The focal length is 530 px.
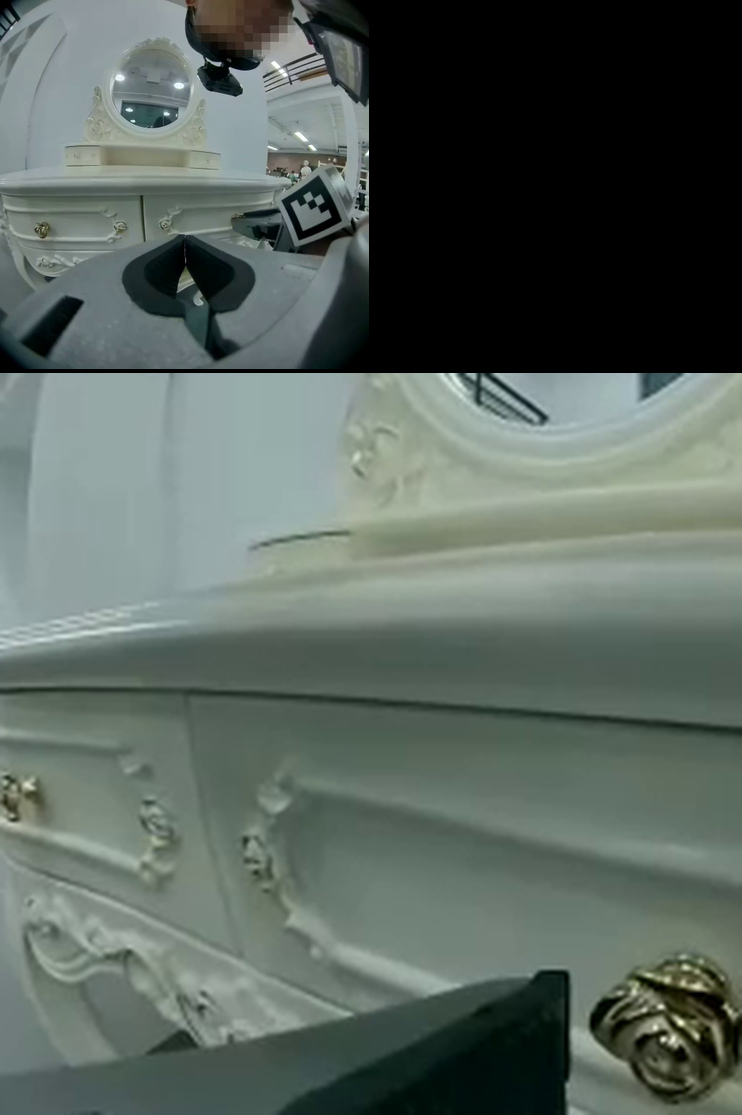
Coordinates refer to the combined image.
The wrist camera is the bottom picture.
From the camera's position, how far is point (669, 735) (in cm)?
8.5

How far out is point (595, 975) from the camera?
0.116m

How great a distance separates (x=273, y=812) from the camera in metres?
0.200

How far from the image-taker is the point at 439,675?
113 mm

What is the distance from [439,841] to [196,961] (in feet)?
0.663

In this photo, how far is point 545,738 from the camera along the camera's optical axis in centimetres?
10.8

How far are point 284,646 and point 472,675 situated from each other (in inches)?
2.42

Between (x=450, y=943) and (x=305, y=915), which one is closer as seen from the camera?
(x=450, y=943)

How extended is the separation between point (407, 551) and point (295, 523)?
0.294 m

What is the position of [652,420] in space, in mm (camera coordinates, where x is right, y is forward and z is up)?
(226, 395, 305)

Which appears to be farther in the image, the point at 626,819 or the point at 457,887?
the point at 457,887

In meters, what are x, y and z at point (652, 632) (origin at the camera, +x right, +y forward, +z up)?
(0.042, 0.073, 0.018)

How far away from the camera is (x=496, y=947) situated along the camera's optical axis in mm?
140

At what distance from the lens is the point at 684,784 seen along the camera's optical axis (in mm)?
86

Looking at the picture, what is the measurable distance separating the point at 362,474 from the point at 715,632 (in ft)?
2.147

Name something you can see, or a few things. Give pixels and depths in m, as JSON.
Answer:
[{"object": "white dressing table", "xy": [691, 696], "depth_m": 0.073}]

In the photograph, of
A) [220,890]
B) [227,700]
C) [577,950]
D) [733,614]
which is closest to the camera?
[733,614]

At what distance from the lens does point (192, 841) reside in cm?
26.0
